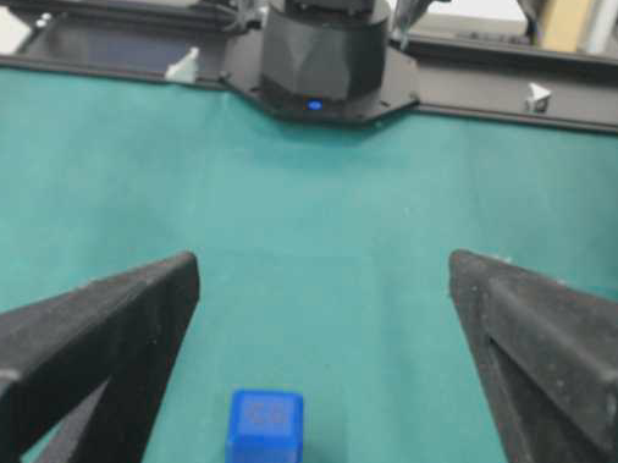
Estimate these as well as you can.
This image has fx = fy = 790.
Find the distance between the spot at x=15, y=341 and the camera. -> about 9.2 centimeters
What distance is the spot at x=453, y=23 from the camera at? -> about 106.1 centimeters
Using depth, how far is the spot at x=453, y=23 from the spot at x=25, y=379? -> about 104.4 centimeters
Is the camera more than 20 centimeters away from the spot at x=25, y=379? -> no
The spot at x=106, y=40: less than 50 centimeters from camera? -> no
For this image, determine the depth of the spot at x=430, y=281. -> about 59.4 centimeters
